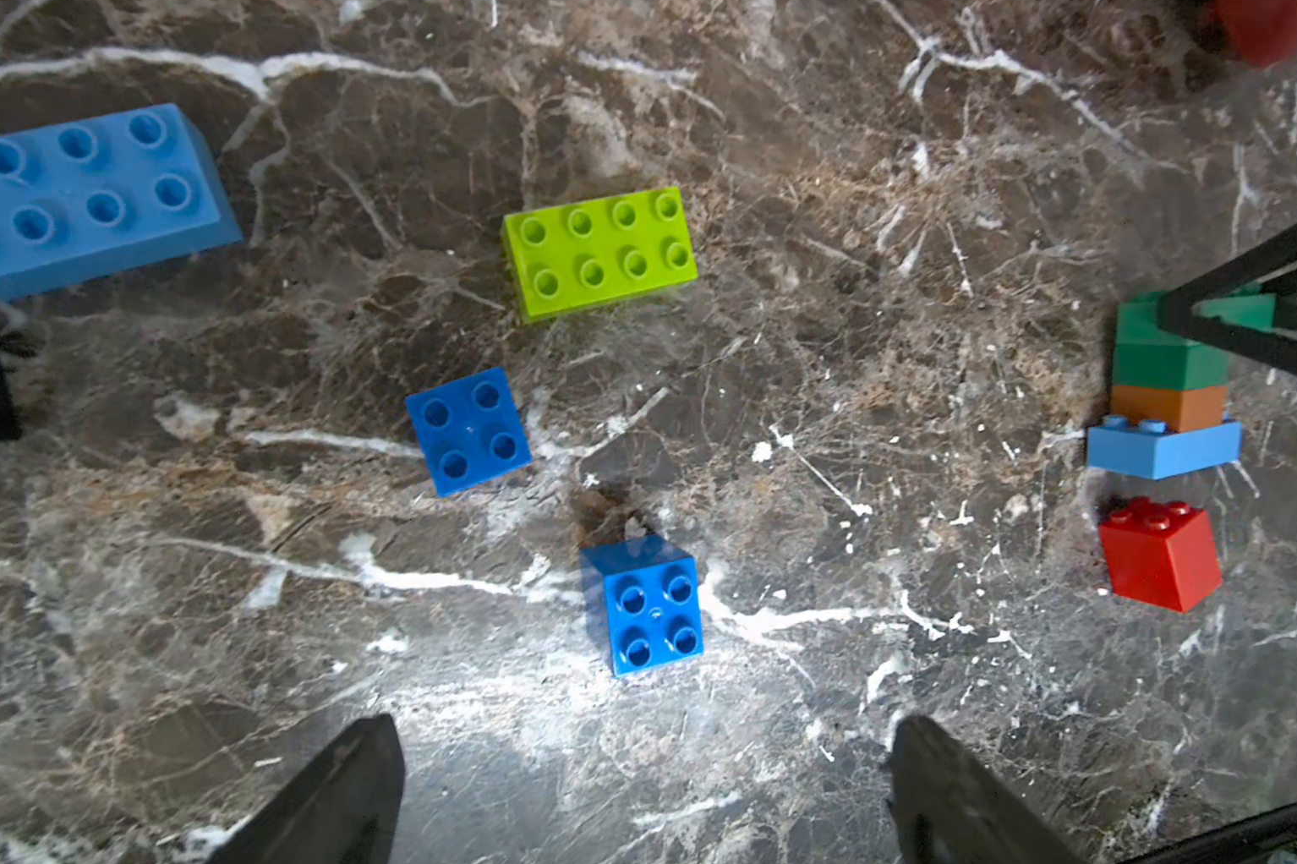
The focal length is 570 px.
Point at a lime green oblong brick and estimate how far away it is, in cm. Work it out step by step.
Position in the image: (593, 252)
Opposite edges: (513, 269), (687, 229)
Size in the image = √((687 − 513)² + (269 − 229)²) = 179 px
True size ≈ 6.4 cm
Depth = focal length × true size / size in the image = 570 × 6.4 / 179 = 20.4 cm
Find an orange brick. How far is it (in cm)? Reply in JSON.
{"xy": [1190, 411], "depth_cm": 27.7}
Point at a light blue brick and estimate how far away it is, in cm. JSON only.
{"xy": [51, 206], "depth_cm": 14.9}
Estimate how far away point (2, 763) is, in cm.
16.4
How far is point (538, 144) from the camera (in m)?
0.21
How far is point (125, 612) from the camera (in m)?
0.17
